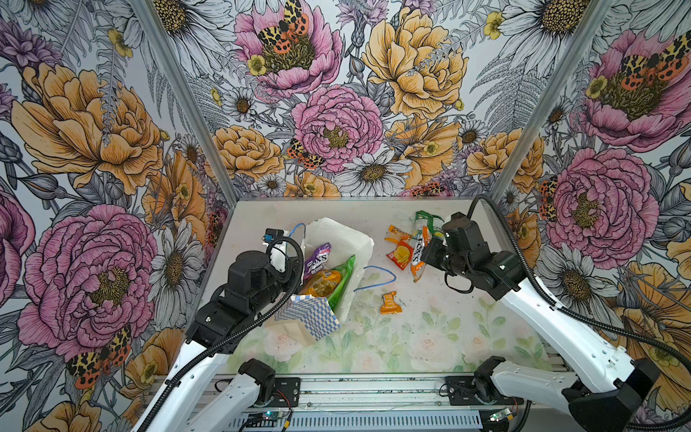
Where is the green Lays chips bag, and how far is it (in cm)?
(346, 269), 84.1 cm
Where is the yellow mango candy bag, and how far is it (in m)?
(325, 281), 0.839 m
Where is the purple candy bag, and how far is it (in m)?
(317, 260), 0.868 m
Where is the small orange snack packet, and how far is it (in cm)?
(389, 306), 90.5 cm
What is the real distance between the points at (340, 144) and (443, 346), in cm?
78.8
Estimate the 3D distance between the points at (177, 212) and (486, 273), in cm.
89.3
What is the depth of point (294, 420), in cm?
71.4
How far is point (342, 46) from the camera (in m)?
0.81
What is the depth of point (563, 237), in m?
0.89
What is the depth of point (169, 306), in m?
0.83
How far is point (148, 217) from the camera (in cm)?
74.6
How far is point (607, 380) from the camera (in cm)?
39.2
